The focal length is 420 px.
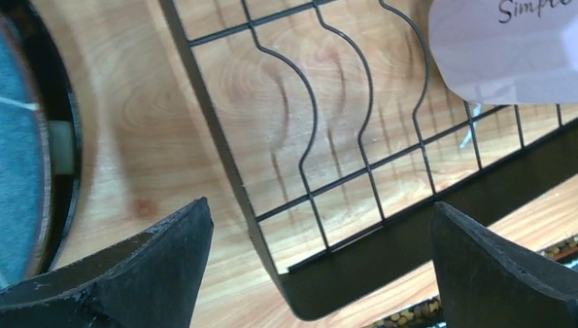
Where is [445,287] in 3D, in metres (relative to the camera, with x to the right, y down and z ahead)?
(0.048, 0.038, 0.126)

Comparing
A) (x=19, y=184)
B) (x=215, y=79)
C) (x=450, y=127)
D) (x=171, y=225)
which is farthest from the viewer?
(x=450, y=127)

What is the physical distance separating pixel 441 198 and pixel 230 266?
0.435 ft

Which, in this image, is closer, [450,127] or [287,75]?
[287,75]

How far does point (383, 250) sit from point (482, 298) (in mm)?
122

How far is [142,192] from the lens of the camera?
0.22 m

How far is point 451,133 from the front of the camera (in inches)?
10.50

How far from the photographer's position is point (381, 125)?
252 millimetres

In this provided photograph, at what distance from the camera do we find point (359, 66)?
242 millimetres

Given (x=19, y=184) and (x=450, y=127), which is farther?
(x=450, y=127)

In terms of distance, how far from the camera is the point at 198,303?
0.777 feet

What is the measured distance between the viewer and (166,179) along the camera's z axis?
222 millimetres

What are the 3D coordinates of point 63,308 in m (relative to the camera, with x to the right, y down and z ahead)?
(-0.033, 0.021, 0.065)

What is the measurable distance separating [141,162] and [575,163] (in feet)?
0.79

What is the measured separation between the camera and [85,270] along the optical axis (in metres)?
0.09

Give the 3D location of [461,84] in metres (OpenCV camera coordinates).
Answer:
(0.094, -0.043, 0.220)

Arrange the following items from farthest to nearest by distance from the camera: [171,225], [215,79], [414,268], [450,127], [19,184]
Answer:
[450,127], [215,79], [414,268], [19,184], [171,225]

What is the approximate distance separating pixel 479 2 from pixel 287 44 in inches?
3.88

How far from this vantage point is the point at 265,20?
0.20m

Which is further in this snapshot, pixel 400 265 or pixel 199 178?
pixel 199 178

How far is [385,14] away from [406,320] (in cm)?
20.9

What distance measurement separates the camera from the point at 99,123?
0.21m

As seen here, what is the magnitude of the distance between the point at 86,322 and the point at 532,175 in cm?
24.0
